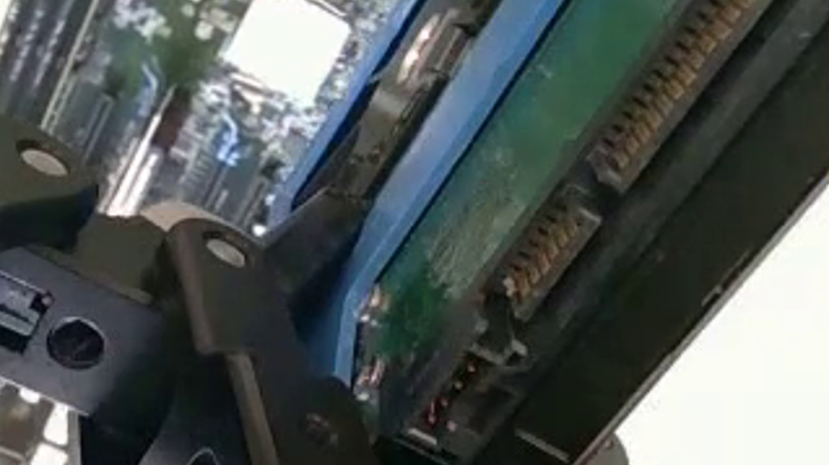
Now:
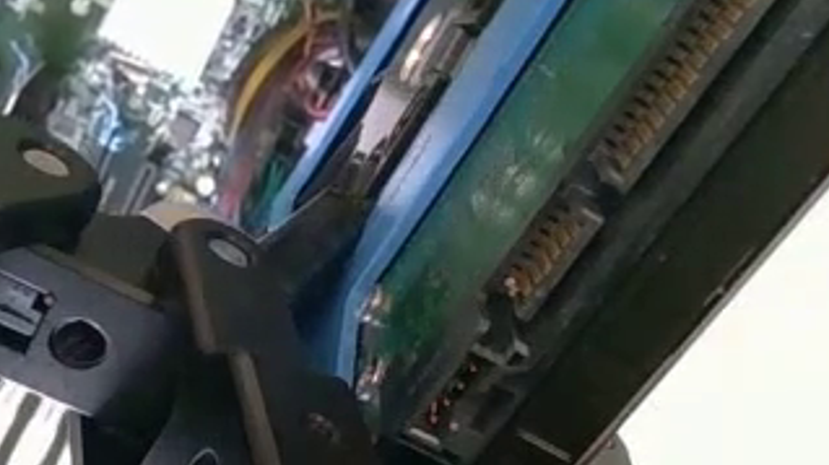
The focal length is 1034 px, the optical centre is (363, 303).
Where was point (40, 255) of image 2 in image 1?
on the gripper
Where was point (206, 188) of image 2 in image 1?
hidden
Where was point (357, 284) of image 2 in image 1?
moved
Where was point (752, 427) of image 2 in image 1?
[809, 423]
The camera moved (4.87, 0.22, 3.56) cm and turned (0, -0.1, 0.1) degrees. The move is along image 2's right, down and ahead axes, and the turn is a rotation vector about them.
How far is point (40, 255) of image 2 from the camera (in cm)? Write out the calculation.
In image 1: it moves with the camera, so can't triangulate
Depth ≈ 10.4 cm
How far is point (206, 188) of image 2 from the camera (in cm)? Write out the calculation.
In image 1: hidden, so can't triangulate
Depth ≈ 47.4 cm
